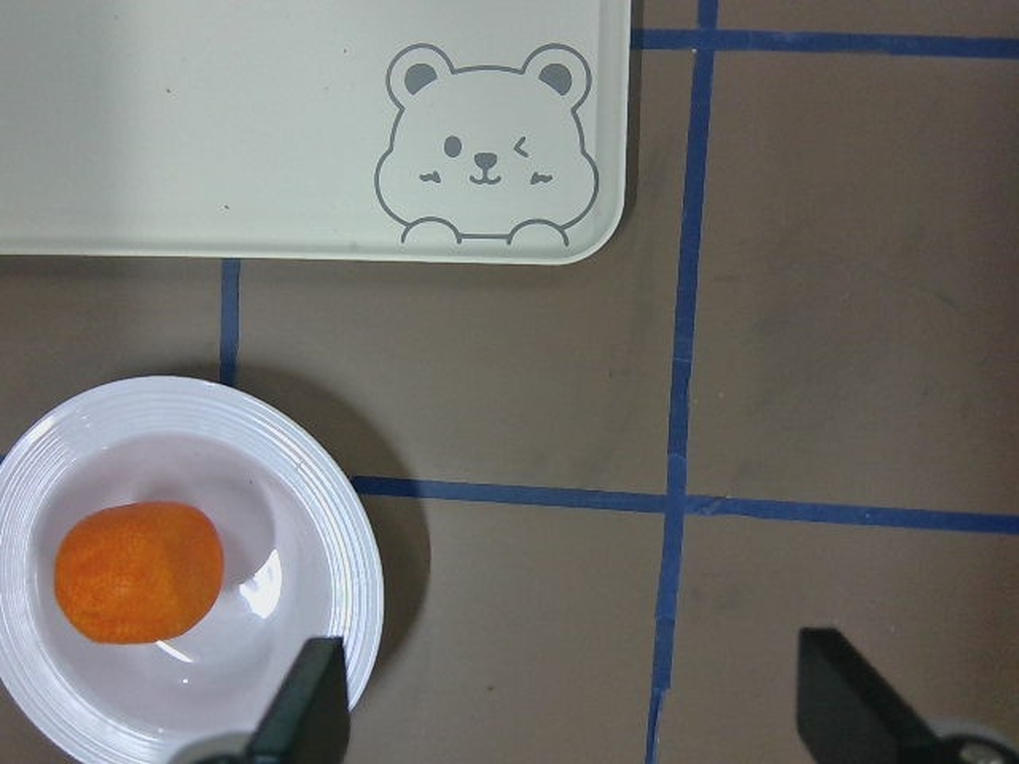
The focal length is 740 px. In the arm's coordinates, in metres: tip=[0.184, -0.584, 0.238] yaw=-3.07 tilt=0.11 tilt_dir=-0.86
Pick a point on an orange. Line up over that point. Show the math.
Orange: at (139, 565)
Spot straight below the gripper: (566, 478)
Error right in the image ≈ -0.203 m
Error up in the image ≈ -0.030 m
Image right, in the arm's axes = (cos(yaw), sin(yaw)) = (cos(-3.07), sin(-3.07)) = (-0.997, -0.072)
Image up, in the arm's axes = (-sin(yaw), cos(yaw)) = (0.072, -0.997)
Move = error right × image right + error up × image up = -0.203 × (-0.997, -0.072) + (-0.030) × (0.072, -0.997) = (0.200, 0.045) m
New position = tip + move = (0.184, -0.584) + (0.200, 0.045) = (0.384, -0.539) m
Length of the move = √(0.200² + 0.045²) = 0.205 m
Lined up before moving (within 0.02 m)? 0.205 ≥ 0.02, so no
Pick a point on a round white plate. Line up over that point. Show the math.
Round white plate: at (171, 438)
Spot straight below the gripper: (566, 478)
Error right in the image ≈ -0.207 m
Error up in the image ≈ 0.027 m
Image right, in the arm's axes = (cos(yaw), sin(yaw)) = (cos(-3.07), sin(-3.07)) = (-0.997, -0.072)
Image up, in the arm's axes = (-sin(yaw), cos(yaw)) = (0.072, -0.997)
Move = error right × image right + error up × image up = -0.207 × (-0.997, -0.072) + 0.027 × (0.072, -0.997) = (0.208, -0.012) m
New position = tip + move = (0.184, -0.584) + (0.208, -0.012) = (0.392, -0.596) m
Length of the move = √(0.208² + (-0.012)²) = 0.208 m
Lined up before moving (within 0.02 m)? 0.208 ≥ 0.02, so no
